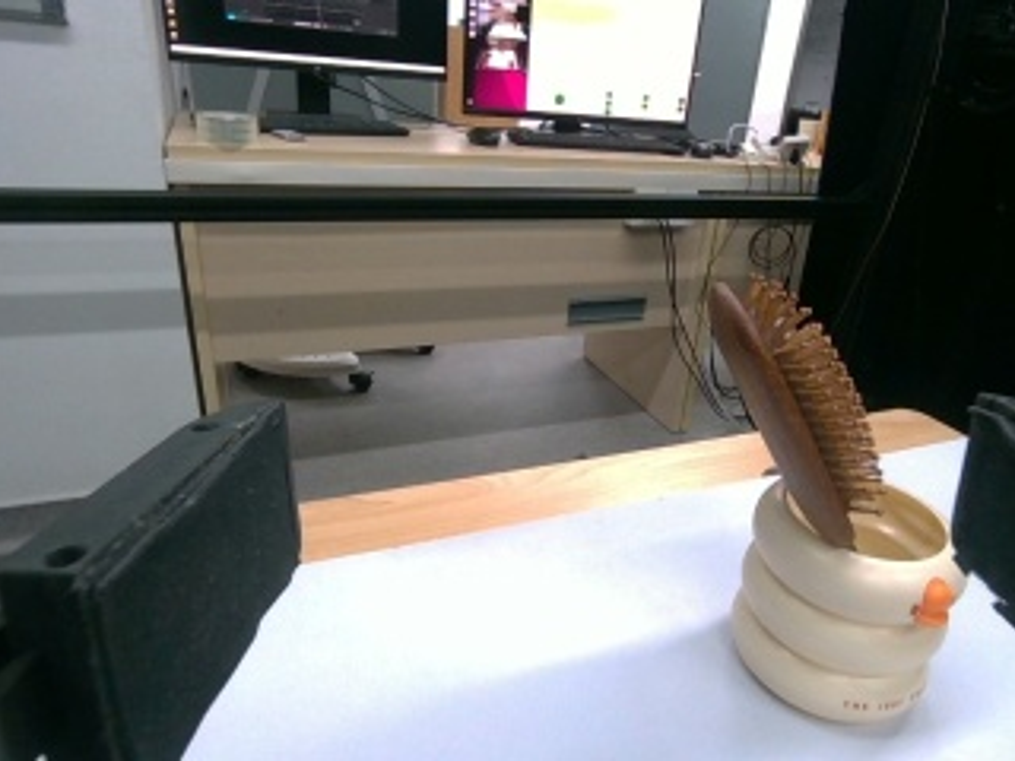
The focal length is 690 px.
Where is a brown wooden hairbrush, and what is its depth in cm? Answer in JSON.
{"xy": [800, 397], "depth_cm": 28.3}
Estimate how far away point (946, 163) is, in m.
1.398
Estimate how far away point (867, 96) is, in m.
1.363
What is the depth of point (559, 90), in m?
1.726
